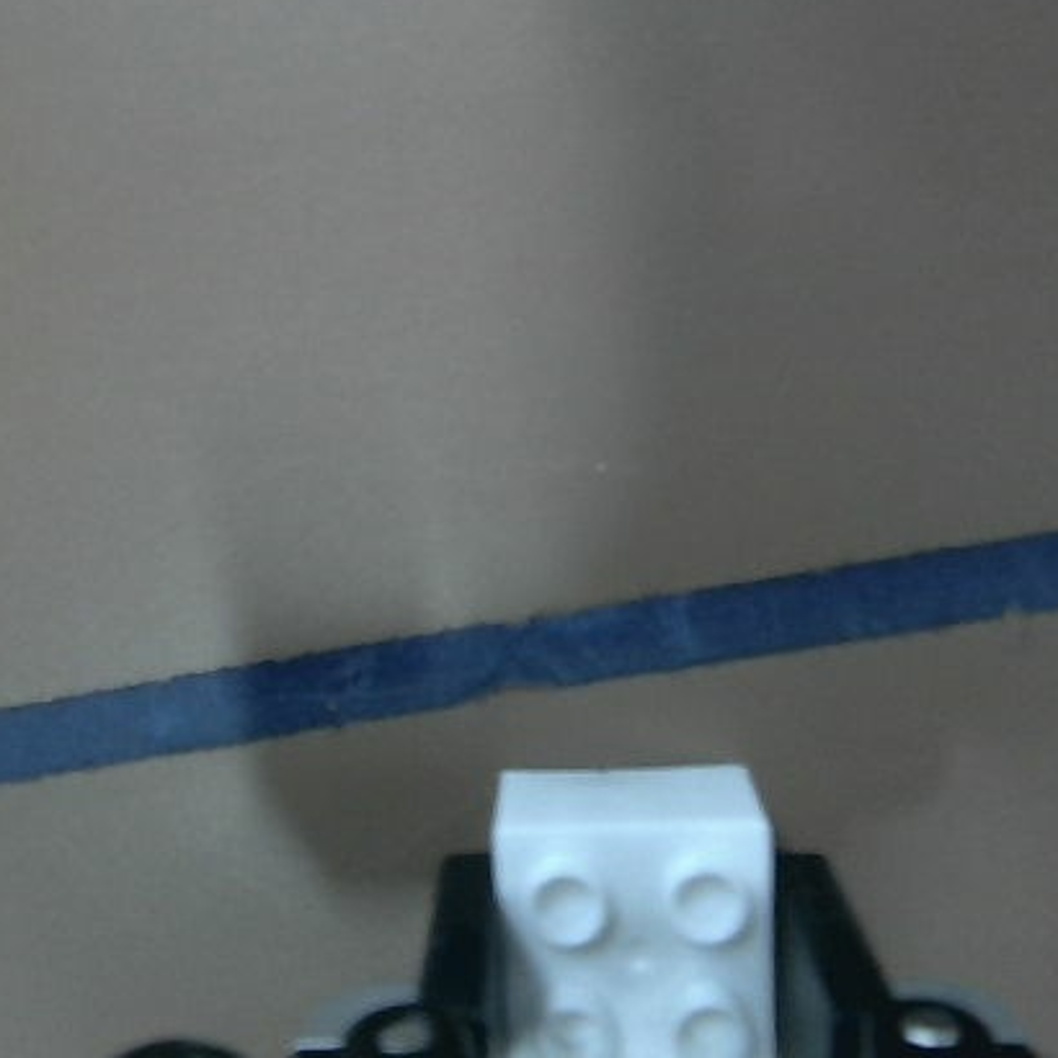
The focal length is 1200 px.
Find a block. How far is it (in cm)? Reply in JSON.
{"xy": [636, 894], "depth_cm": 14.5}
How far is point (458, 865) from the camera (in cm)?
15.2
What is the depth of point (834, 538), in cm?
16.1
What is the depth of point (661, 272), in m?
0.16
